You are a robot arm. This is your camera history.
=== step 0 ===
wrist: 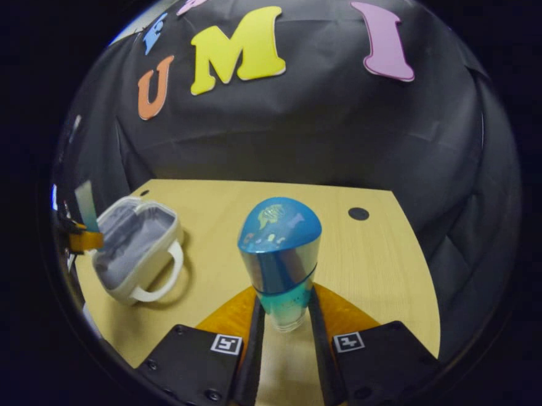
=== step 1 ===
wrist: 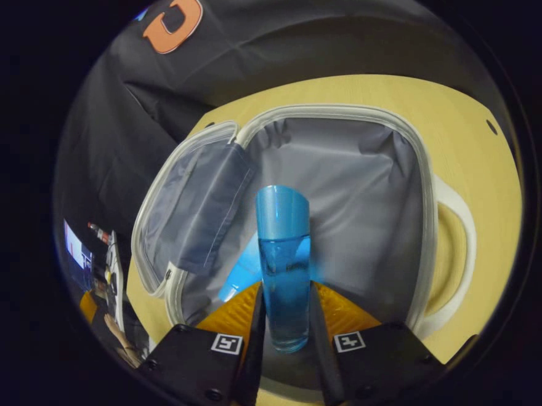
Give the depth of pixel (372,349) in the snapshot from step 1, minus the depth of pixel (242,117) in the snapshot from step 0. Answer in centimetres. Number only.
-54
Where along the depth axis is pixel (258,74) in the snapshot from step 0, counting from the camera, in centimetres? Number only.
49
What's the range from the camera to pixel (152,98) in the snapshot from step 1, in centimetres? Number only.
48
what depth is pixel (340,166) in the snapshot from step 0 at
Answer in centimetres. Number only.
61
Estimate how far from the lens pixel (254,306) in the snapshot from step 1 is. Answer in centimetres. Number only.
11
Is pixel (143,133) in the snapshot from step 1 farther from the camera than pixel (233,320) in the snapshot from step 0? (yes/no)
yes
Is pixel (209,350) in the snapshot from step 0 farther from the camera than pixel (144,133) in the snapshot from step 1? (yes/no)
no
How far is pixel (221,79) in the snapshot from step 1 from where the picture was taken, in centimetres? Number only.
49
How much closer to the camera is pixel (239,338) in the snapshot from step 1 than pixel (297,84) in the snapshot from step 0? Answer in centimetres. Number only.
42
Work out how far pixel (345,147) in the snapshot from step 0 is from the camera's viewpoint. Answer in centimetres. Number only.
56
